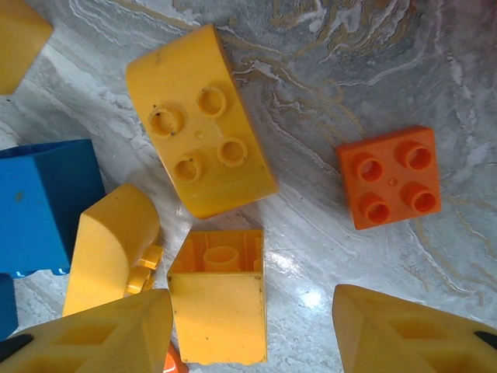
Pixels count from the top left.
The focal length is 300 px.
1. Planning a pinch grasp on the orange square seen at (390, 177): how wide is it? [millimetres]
My estimate is 32 mm.
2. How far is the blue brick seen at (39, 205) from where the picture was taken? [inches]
3.7 in or so.
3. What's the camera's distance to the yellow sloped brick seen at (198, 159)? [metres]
Roughly 0.097 m.
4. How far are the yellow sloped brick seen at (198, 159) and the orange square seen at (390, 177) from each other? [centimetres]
My estimate is 6.7 cm.
